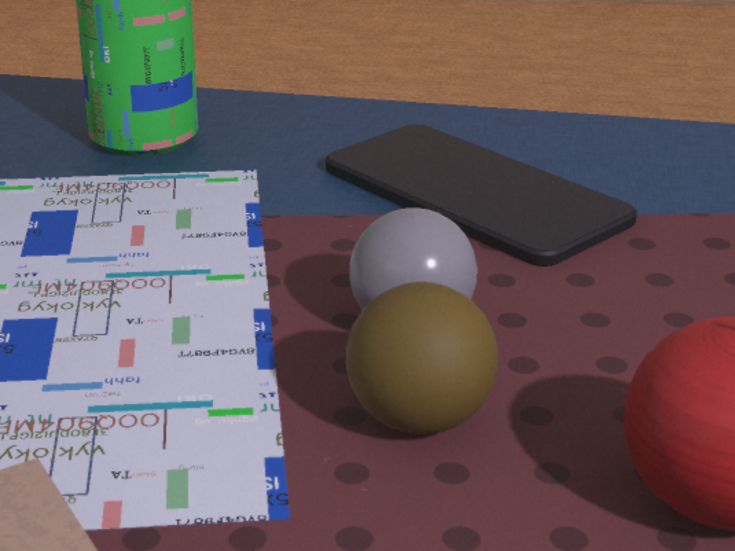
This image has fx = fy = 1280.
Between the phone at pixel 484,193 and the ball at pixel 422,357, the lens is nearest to the ball.
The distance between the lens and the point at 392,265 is 20.4 inches.
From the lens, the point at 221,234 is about 24.9 inches away.
